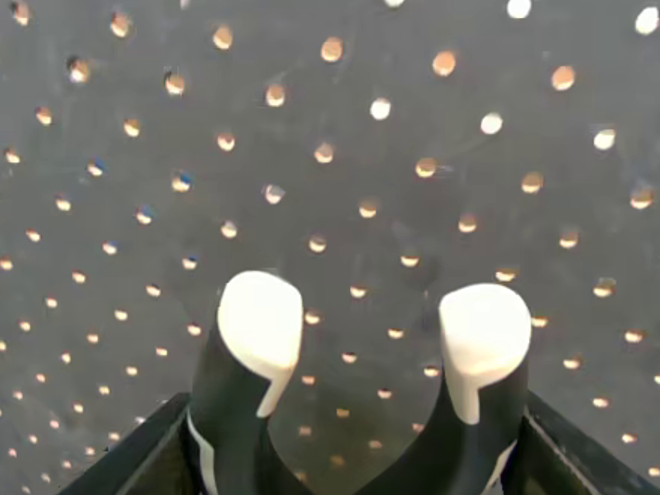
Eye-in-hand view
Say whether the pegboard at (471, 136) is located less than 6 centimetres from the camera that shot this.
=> No
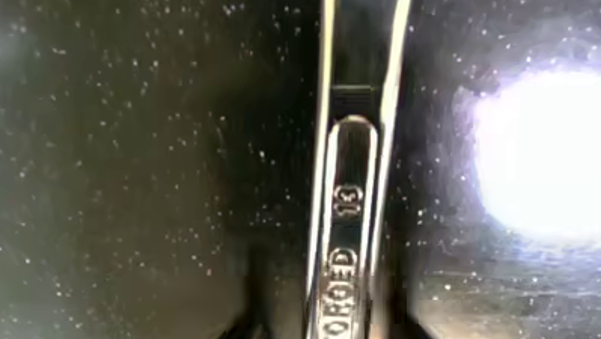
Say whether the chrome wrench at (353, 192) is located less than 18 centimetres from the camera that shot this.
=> Yes
